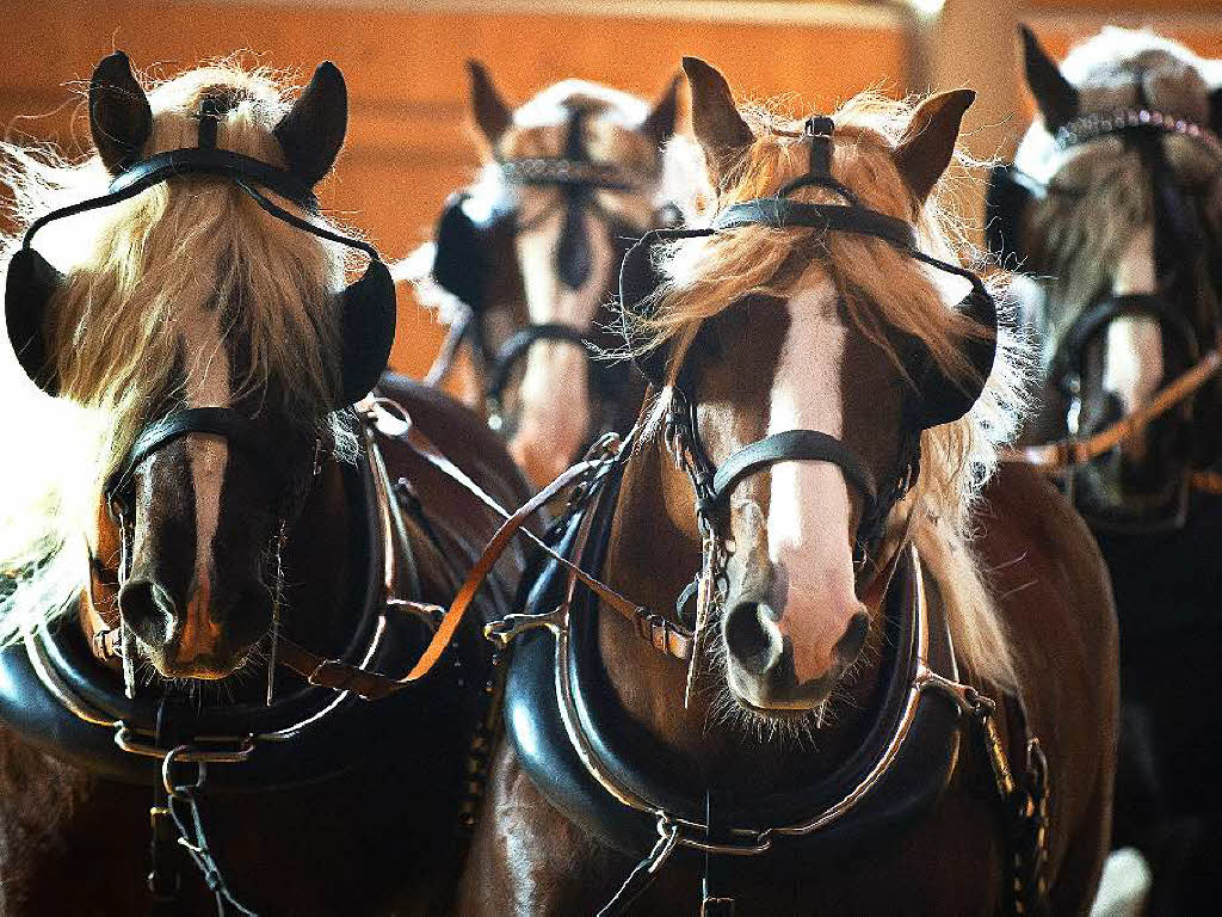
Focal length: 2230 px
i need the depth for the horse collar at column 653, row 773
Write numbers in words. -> two hundred thirty centimetres
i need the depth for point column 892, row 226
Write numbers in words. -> two hundred twenty-three centimetres
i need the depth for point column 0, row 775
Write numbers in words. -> two hundred forty-five centimetres
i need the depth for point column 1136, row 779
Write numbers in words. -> three hundred forty-three centimetres
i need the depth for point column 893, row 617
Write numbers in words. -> two hundred thirty-seven centimetres
